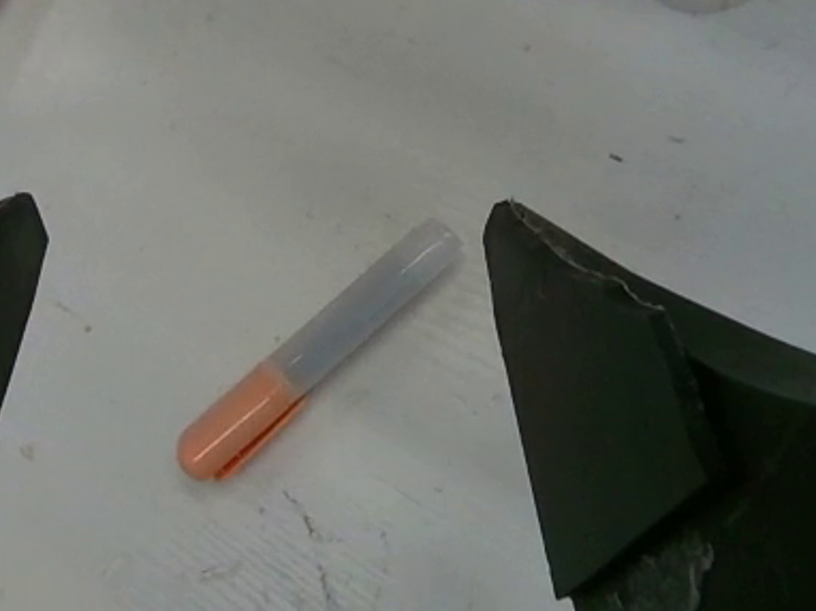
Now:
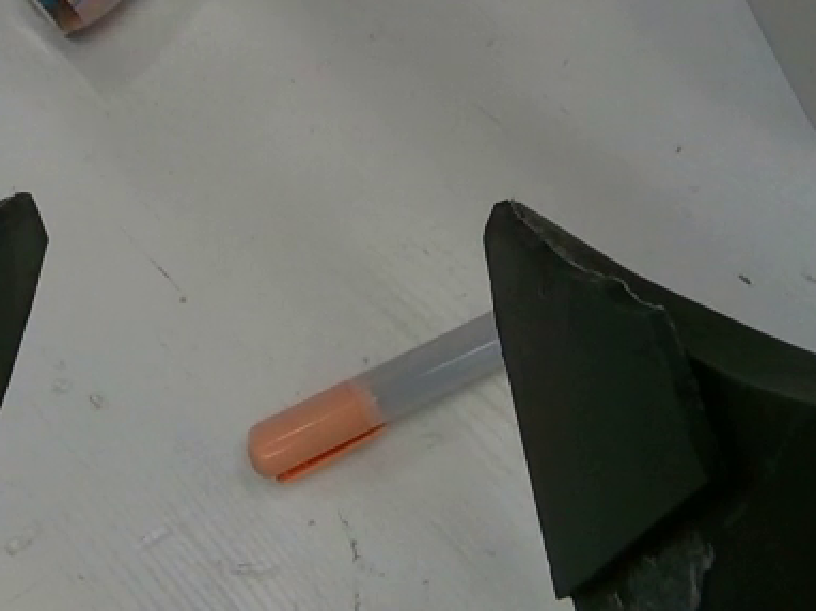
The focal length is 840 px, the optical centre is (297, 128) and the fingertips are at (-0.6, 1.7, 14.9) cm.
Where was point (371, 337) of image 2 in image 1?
[276, 313]
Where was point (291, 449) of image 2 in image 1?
[222, 445]
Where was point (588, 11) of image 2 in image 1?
out of view
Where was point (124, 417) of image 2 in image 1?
[58, 460]
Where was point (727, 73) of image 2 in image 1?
out of view
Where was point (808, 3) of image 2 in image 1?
out of view
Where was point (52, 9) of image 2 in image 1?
out of view
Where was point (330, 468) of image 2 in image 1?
[264, 452]
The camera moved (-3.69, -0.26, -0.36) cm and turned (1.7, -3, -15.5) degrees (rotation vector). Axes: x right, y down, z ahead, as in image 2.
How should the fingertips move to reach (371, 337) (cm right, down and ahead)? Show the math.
In image 1: (276, 313)
Lens distortion: small
Corrected for the turn = (276, 313) rotated by (-1.7, 3, 15.5) degrees = (267, 332)
Shift in x = 267 - 371 = -104 px
Pixels from centre = 267 - 297 = -30 px
Depth = (focal length × move right - pixels from centre × move ahead) / shift = (840 × (-3.69) - (-30) × (-0.36)) / (-104) = (-3099.6 - 10.8) / (-104) = -3110.4 / (-104) = 29.9 cm
Right of the camera = (x - centre x) × depth / focal length = (371 - 297) × 29.9 / 840 = 2.6 cm
Down from the camera = (y - centre y) × depth / focal length = (337 - 128) × 29.9 / 840 = 7.4 cm
From the fingertips = (right, down, depth) - fingertips = (2.6, 7.4, 29.9) - (-0.6, 1.7, 14.9) = (3.2, 5.7, 15.0) cm
Between the fingers? no
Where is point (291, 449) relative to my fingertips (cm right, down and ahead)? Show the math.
In image 1: (222, 445)
Lens distortion: small
Corrected for the turn = (222, 445) rotated by (-1.7, 3, 15.5) degrees = (179, 446)
Shift in x = 179 - 291 = -112 px
Pixels from centre = 179 - 297 = -118 px
Depth = (focal length × move right - pixels from centre × move ahead) / shift = (840 × (-3.69) - (-118) × (-0.36)) / (-112) = (-3099.6 - 42.48) / (-112) = -3142.08 / (-112) = 28.1 cm
Right of the camera = (x - centre x) × depth / focal length = (291 - 297) × 28.1 / 840 = -0.2 cm
Down from the camera = (y - centre y) × depth / focal length = (449 - 128) × 28.1 / 840 = 10.7 cm
From the fingertips = (right, down, depth) - fingertips = (-0.2, 10.7, 28.1) - (-0.6, 1.7, 14.9) = (0.4, 9.0, 13.2) cm
Between the fingers? no
